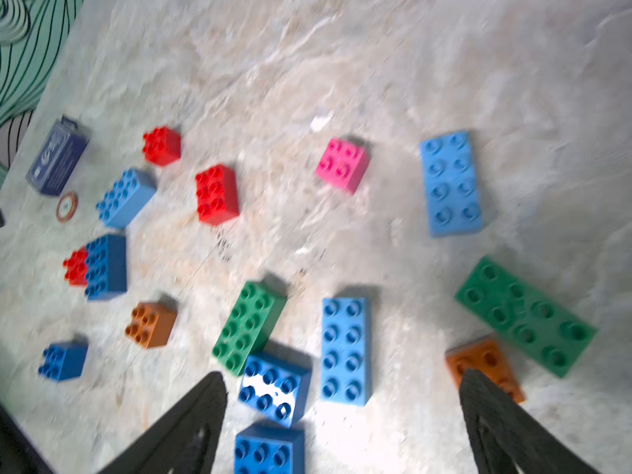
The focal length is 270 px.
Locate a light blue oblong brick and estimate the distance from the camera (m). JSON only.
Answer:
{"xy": [345, 351], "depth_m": 0.181}

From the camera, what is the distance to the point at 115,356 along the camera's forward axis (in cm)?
28.8

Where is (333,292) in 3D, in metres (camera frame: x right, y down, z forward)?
(0.015, 0.041, 0.212)

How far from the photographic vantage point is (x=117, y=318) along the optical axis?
0.297 meters

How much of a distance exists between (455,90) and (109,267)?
366mm

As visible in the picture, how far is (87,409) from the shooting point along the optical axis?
0.289 metres

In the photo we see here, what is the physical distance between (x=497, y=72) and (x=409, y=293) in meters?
0.172

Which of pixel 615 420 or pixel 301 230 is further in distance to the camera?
pixel 301 230

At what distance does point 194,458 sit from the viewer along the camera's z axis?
0.286 feet

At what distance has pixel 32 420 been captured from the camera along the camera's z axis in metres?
0.319

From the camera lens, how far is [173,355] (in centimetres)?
26.0

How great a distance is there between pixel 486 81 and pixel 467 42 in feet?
0.130

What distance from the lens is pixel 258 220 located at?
0.831 feet

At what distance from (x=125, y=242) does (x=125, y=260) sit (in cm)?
2.0

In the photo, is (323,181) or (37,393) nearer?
(323,181)

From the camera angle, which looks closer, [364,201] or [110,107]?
[364,201]

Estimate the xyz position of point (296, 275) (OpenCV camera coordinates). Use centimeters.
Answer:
(-1.6, 3.1, 22.8)

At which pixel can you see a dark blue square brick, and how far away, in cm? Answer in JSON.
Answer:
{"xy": [272, 385], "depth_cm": 19.8}

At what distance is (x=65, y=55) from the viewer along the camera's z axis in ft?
1.551
